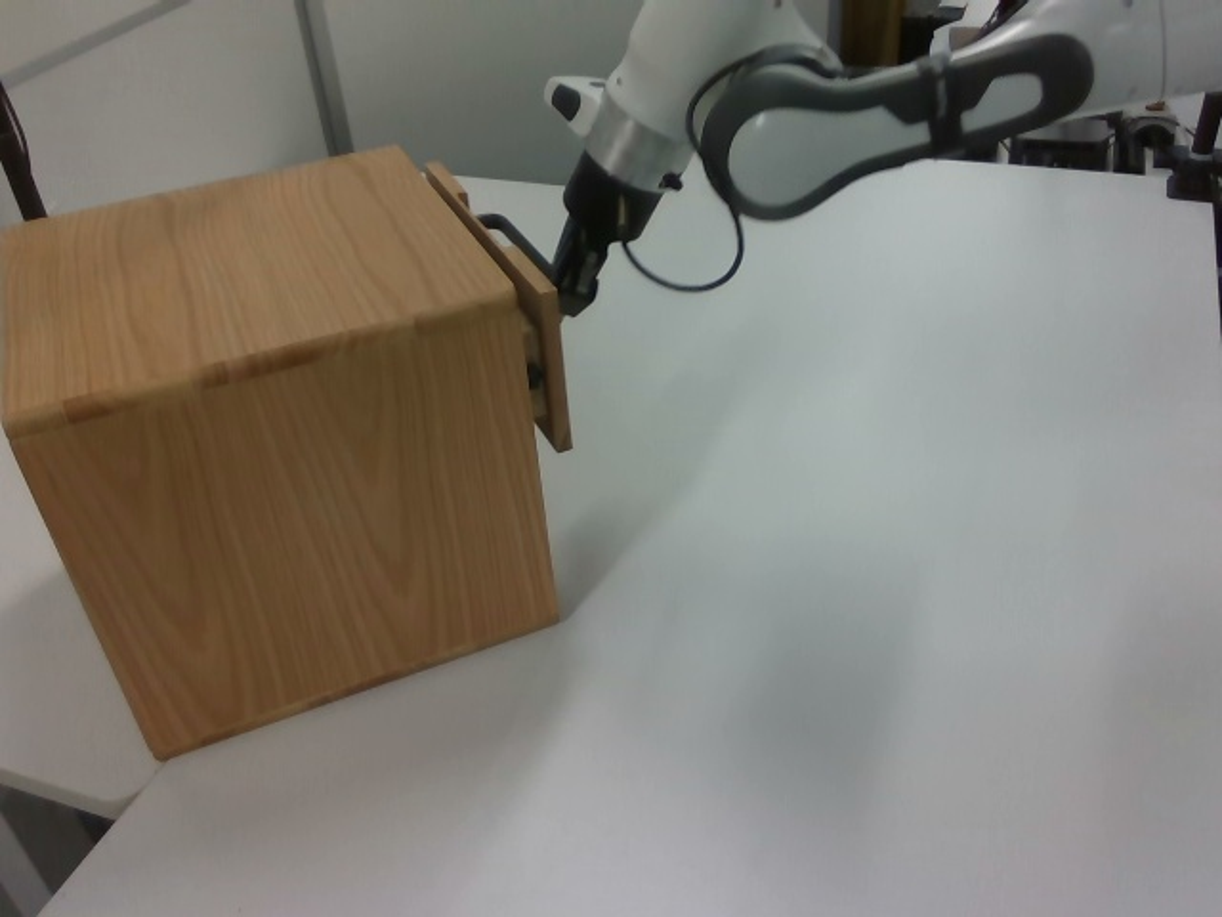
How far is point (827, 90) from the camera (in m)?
0.787
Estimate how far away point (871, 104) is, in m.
0.778
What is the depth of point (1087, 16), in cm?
76.6
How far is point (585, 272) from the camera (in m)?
0.963
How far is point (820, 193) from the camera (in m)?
0.815
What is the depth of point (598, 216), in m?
0.945
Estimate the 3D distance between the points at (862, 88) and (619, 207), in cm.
22.9
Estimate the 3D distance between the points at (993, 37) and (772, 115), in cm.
15.4
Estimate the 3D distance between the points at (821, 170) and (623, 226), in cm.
20.3
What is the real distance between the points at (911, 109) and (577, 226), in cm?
32.2
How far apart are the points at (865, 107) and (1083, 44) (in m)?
0.145
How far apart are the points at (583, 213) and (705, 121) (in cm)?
12.3
